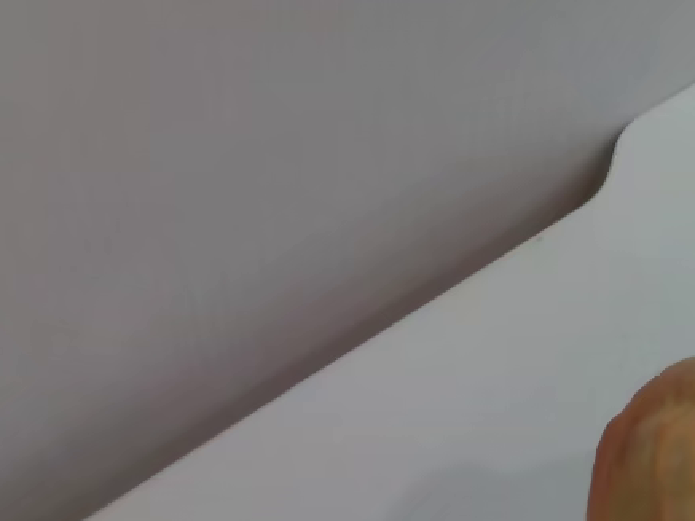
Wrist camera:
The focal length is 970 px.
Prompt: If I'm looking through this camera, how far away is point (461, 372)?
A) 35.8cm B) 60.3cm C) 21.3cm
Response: A

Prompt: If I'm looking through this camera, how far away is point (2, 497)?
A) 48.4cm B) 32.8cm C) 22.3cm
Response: B

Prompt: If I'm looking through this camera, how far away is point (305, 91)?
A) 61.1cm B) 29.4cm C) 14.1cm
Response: B

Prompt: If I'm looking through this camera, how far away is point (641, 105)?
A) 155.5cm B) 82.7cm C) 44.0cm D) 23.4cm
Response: C

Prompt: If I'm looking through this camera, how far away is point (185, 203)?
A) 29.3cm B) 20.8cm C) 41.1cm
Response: A

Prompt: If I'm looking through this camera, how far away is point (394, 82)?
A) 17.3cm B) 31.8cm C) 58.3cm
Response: B

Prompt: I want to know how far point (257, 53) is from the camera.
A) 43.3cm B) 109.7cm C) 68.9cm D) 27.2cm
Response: D

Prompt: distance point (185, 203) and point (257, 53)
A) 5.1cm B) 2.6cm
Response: A

